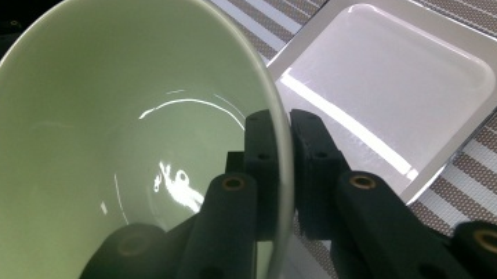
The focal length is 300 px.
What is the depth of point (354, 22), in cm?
26.4
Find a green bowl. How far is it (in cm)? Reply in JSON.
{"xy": [130, 82], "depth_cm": 17.7}
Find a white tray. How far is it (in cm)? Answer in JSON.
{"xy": [405, 79], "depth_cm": 23.3}
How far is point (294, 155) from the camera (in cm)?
9.1
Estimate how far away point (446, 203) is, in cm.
19.7
